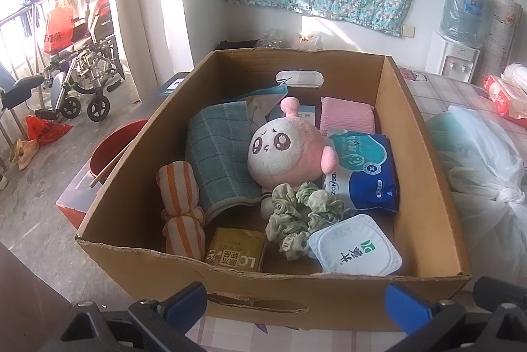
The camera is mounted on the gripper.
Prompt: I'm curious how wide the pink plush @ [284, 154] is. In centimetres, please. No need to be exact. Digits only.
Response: 9

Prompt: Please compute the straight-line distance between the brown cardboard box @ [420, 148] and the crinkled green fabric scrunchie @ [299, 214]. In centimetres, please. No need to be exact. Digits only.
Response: 13

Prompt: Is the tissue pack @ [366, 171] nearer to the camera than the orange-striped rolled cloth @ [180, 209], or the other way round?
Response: orange-striped rolled cloth

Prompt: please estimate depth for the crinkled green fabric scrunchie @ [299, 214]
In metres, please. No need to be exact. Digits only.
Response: 0.28

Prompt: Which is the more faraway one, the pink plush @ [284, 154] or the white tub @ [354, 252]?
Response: pink plush

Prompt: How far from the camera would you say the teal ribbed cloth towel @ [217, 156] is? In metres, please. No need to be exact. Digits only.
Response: 0.30

